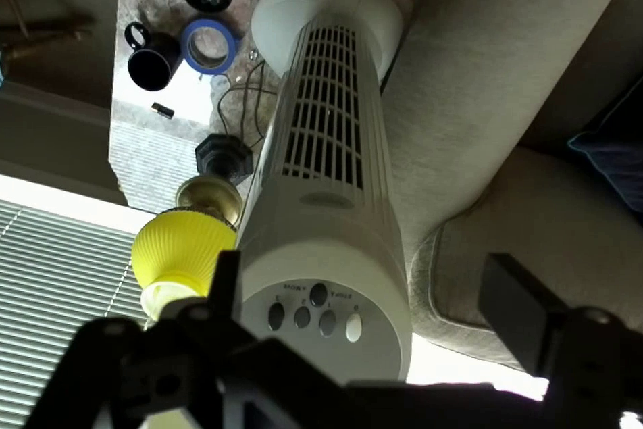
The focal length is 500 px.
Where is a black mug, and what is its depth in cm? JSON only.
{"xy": [157, 57], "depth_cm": 94.6}
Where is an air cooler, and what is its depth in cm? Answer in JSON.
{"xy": [319, 241], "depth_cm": 32.6}
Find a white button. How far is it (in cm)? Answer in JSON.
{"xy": [354, 321], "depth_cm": 33.5}
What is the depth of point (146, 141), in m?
1.12
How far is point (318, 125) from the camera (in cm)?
46.5
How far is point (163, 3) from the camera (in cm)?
91.8
